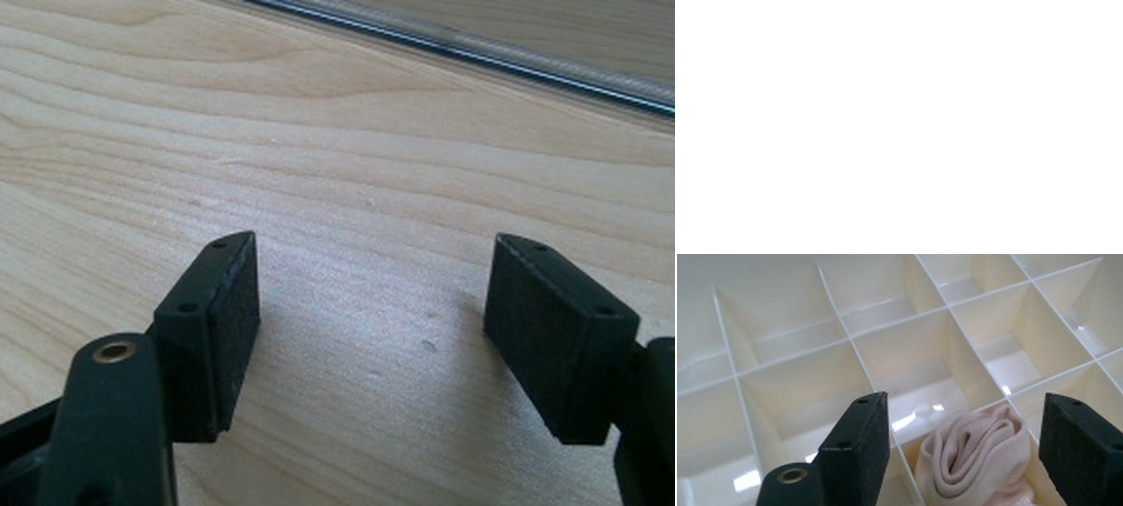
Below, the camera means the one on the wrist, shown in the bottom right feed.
Measured from the camera, the cream plastic divided box near (933,317) is 18.3 centimetres away.
The estimated depth of the rolled pale pink sock near (977,479) from the camera is 12.4 centimetres.
In this photo, of the spot at pixel (909,483) and the spot at pixel (1008,308), the more distant one is the spot at pixel (1008,308).
